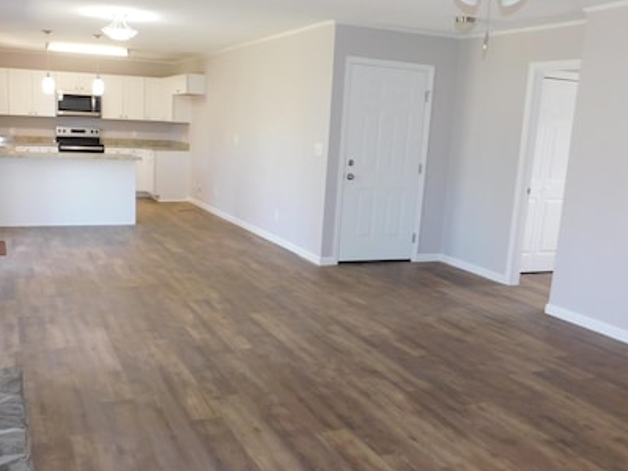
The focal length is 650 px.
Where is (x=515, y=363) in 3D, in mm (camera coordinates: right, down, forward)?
(1334, 847, 4347)

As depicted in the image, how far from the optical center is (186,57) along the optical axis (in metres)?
11.1

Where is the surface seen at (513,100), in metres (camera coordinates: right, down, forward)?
(1.93, -1.31, 6.47)

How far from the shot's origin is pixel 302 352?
14.1ft

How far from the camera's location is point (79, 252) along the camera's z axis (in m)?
6.78

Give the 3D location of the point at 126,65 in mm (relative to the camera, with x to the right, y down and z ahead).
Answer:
(-3351, -3029, 11732)

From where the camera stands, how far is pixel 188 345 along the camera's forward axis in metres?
4.25

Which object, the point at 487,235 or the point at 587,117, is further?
the point at 487,235

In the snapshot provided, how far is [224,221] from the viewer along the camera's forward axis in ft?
30.8

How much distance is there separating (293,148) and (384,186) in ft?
3.82

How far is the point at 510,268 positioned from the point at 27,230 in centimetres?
558

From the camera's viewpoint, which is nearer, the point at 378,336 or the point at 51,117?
the point at 378,336

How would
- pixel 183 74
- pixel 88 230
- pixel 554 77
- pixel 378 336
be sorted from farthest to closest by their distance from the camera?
pixel 183 74 > pixel 88 230 > pixel 554 77 > pixel 378 336

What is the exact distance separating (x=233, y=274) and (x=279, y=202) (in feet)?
6.05

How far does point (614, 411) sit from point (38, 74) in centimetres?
989

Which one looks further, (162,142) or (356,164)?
(162,142)

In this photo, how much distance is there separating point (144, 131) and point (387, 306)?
25.0 feet

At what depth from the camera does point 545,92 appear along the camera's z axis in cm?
665

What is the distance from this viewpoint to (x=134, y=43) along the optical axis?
29.8 ft

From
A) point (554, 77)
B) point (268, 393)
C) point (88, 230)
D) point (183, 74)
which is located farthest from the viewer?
point (183, 74)

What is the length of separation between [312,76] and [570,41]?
251 cm

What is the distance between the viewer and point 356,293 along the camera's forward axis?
231 inches

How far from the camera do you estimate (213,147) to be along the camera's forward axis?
10.1 m
